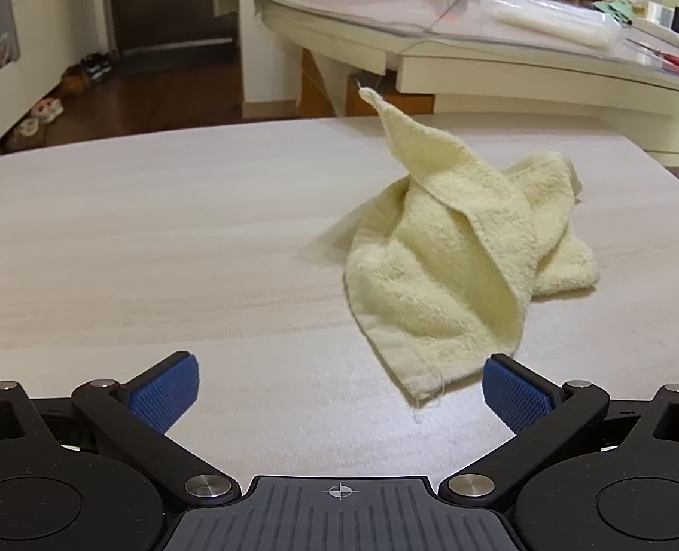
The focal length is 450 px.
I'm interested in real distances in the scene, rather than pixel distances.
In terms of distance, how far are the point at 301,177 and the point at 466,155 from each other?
134 mm

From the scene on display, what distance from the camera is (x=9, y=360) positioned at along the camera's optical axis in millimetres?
200

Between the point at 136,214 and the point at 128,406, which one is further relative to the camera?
the point at 136,214

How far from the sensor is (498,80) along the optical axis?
16.70 inches

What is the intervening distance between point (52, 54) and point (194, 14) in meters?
1.13

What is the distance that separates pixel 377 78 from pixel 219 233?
0.846 feet

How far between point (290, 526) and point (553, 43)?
0.54 meters

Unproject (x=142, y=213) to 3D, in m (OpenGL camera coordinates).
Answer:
(-0.146, 0.045, -0.306)

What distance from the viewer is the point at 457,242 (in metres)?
0.24

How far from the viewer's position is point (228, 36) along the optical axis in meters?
2.72

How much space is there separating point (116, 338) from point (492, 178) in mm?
239

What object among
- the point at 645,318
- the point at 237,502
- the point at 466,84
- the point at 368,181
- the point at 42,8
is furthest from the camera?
the point at 42,8

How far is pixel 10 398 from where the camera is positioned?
0.248 ft

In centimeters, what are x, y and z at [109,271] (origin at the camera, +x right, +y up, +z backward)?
(-14.5, 0.1, -25.7)

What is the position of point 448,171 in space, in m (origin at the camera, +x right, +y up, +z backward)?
(0.070, 0.065, -0.274)

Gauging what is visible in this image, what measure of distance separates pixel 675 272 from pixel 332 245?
0.26 metres

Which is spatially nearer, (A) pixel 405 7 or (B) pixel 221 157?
(B) pixel 221 157

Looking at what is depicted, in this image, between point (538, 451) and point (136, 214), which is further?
point (136, 214)

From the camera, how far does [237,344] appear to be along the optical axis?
0.22m

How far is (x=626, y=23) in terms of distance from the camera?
2.684 feet

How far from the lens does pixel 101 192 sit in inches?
12.86

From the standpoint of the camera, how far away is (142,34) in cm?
271.8

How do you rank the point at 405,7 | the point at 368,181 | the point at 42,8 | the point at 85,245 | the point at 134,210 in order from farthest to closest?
the point at 42,8 → the point at 405,7 → the point at 368,181 → the point at 134,210 → the point at 85,245
